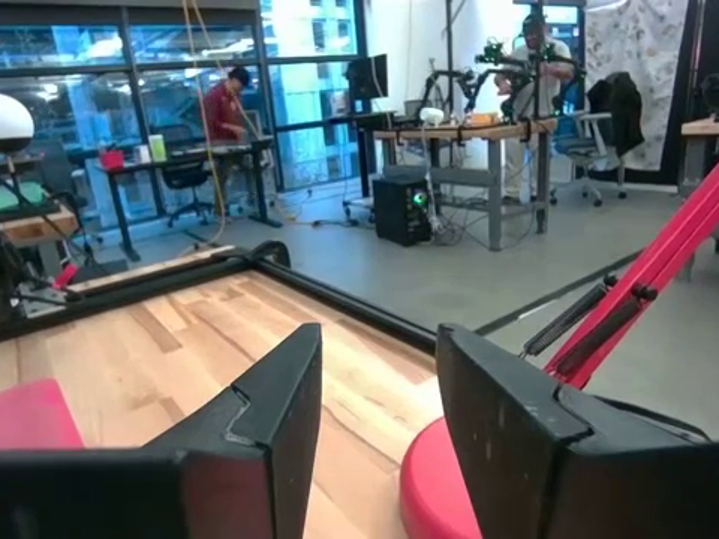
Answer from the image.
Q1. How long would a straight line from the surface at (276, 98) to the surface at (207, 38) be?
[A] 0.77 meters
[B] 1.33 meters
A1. A

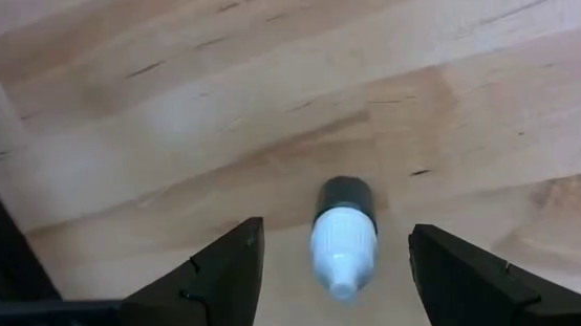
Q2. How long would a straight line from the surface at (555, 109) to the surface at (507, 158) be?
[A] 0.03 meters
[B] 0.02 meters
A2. B

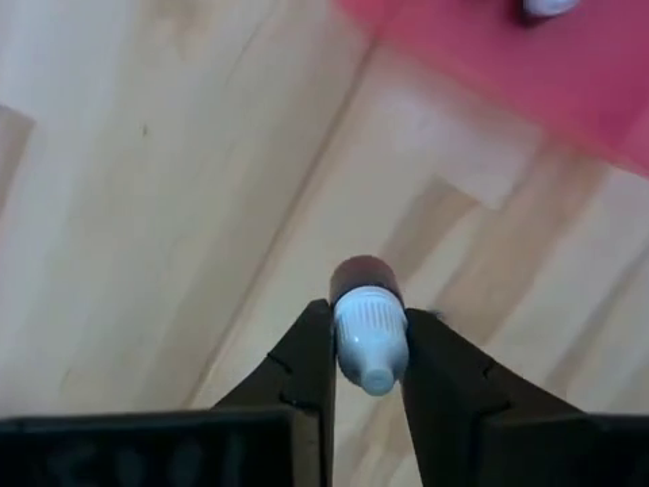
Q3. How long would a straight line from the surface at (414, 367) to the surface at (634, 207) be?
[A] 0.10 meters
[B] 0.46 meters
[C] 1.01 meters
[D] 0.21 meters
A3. D

